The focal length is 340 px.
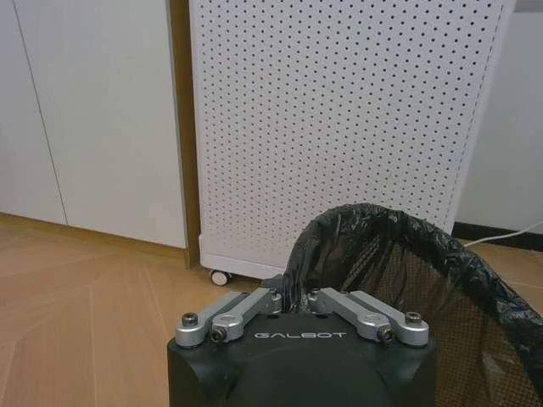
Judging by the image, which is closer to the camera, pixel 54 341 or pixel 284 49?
pixel 284 49

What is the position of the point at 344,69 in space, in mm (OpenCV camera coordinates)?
(129, -245, 589)

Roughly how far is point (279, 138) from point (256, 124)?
55mm

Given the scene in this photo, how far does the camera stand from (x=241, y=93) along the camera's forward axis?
2.158ft

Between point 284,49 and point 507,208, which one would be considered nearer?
point 284,49

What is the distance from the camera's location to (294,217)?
72.7cm

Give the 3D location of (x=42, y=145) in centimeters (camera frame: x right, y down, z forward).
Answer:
(-61.9, -17.2, 90.1)

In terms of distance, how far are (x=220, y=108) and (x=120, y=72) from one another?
0.868 ft

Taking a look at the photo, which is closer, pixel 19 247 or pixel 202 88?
pixel 202 88

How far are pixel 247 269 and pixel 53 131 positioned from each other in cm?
62.4

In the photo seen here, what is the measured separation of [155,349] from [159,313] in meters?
0.108

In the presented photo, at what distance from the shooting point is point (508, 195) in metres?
1.070

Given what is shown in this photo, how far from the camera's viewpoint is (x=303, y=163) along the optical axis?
0.676m

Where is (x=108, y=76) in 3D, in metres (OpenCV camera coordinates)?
(-0.375, -0.303, 0.763)

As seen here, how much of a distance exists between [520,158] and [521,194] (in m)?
0.118

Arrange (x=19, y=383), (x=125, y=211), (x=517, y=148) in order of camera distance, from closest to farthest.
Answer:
(x=19, y=383)
(x=125, y=211)
(x=517, y=148)

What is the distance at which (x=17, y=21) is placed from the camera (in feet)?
2.547

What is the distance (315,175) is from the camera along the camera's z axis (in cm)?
67.8

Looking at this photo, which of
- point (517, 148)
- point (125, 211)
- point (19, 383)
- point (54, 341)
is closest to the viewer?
point (19, 383)

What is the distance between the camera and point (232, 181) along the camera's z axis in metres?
0.739

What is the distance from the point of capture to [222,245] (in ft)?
2.667

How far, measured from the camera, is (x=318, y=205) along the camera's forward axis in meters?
0.701

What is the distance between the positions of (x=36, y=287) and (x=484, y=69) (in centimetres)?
107.6
